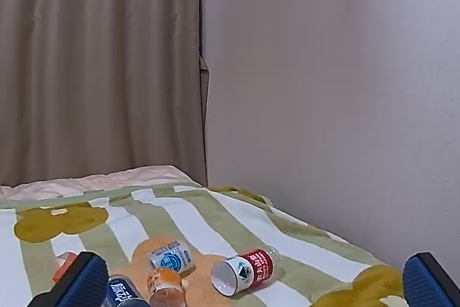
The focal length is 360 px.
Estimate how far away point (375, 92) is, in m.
0.786
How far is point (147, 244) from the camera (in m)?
0.692
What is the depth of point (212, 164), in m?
1.394
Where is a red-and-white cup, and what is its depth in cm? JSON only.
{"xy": [247, 270], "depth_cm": 56.0}
